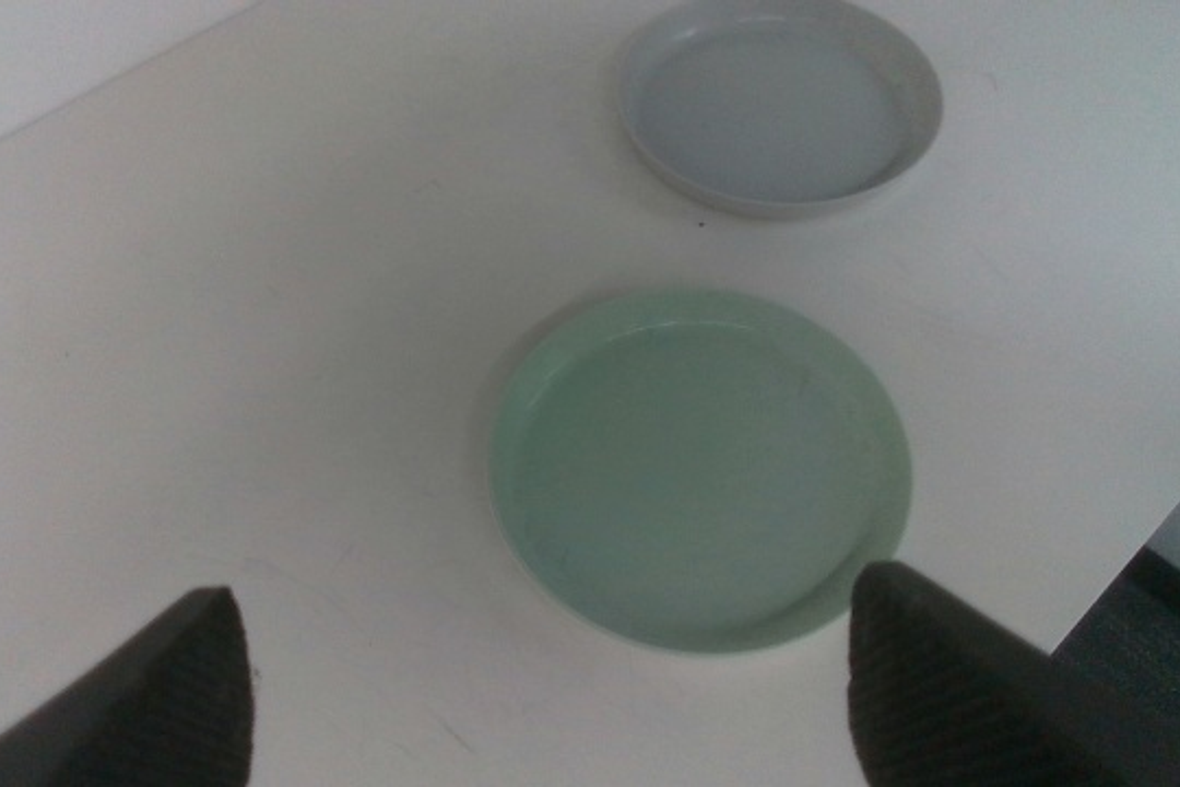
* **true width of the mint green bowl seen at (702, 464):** 7.7 inches
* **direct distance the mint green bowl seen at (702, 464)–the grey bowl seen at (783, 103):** 11.3 inches
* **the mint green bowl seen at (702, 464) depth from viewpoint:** 18.9 inches
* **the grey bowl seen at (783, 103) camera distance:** 25.2 inches
